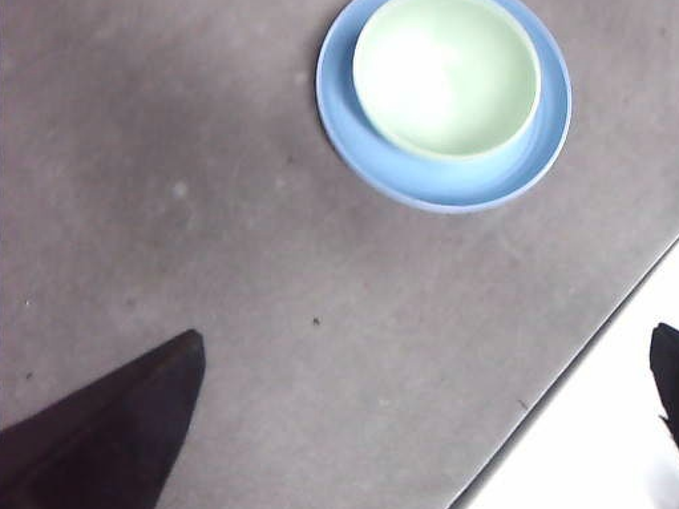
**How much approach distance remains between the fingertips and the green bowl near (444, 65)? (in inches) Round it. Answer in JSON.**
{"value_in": 16}

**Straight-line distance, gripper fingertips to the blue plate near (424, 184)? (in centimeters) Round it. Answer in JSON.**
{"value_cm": 34}

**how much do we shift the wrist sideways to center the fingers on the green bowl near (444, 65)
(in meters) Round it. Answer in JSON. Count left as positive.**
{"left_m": -0.01}

